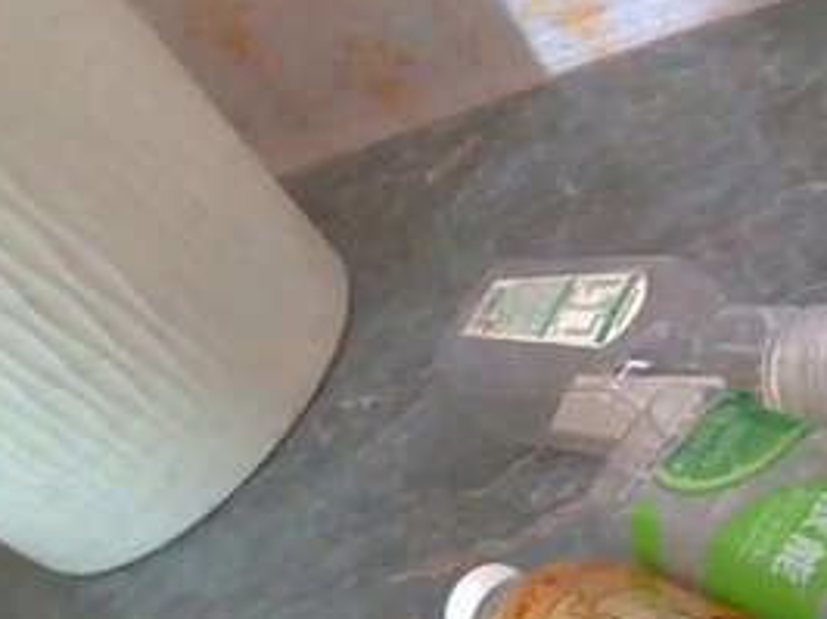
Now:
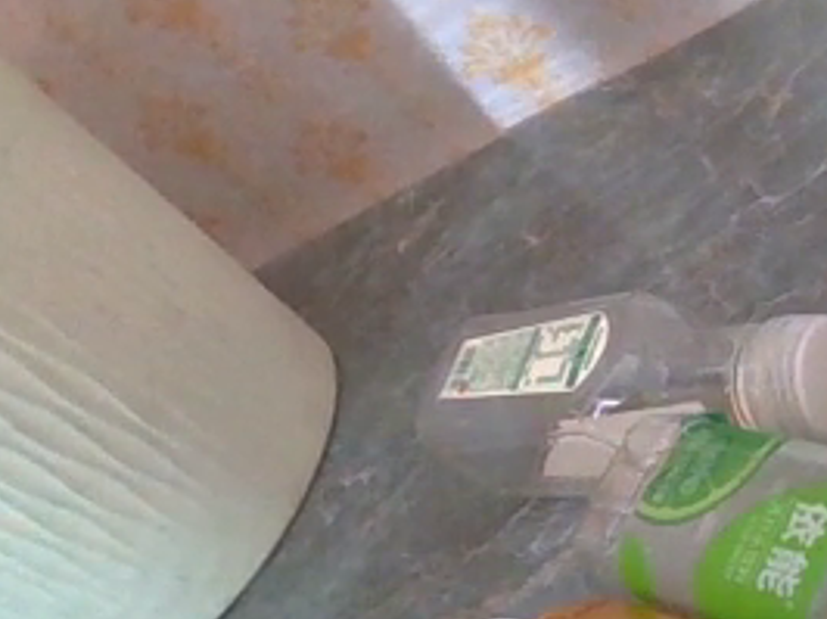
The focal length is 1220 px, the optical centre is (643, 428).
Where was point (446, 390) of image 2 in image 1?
[469, 327]
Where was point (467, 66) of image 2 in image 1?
[525, 5]
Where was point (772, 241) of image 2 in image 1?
[815, 227]
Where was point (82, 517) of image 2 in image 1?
[78, 401]
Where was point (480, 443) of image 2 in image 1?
[498, 385]
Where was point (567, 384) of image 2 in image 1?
[596, 339]
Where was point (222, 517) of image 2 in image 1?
[217, 421]
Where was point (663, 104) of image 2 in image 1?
[719, 73]
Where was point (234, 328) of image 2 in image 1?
[255, 233]
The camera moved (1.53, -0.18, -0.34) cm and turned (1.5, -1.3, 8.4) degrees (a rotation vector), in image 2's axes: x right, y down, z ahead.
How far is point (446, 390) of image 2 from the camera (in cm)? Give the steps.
Same point in image 1: (469, 327)
Lens distortion: small
Corrected for the turn = (469, 327) rotated by (-1.5, 1.3, -8.4) degrees = (487, 384)
Parallax in x = 487 − 446 = 41 px
Pixels from centre = 487 − 643 = -156 px
Depth = (focal length × move right − pixels from centre × move ahead) ÷ parallax = (1220 × 1.53 − (-156) × (-0.34)) ÷ 41 = (1866.6 − 53.04) ÷ 41 = 1813.56 ÷ 41 = 44.2 cm
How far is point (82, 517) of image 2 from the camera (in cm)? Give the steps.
Same point in image 1: (78, 401)
Lens distortion: small
Corrected for the turn = (78, 401) rotated by (-1.5, 1.3, -8.4) degrees = (115, 513)
Parallax in x = 115 − 82 = 33 px
Pixels from centre = 115 − 643 = -528 px
Depth = (focal length × move right − pixels from centre × move ahead) ÷ parallax = (1220 × 1.53 − (-528) × (-0.34)) ÷ 33 = (1866.6 − 179.52) ÷ 33 = 1687.08 ÷ 33 = 51.1 cm
